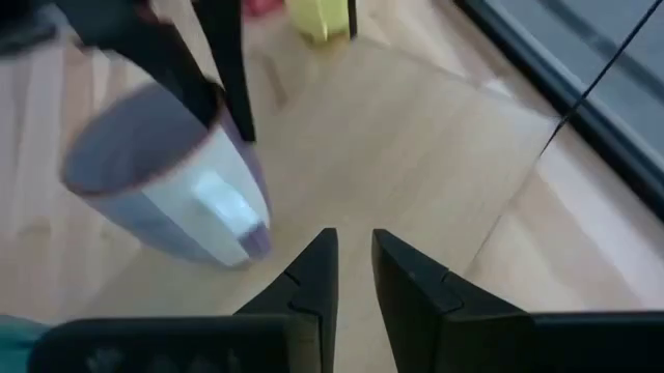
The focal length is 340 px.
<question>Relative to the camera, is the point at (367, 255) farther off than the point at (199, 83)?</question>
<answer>Yes.</answer>
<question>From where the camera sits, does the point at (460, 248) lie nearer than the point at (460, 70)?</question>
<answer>Yes.</answer>
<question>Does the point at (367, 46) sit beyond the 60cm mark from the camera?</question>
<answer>No.</answer>
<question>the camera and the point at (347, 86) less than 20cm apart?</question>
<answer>No.</answer>
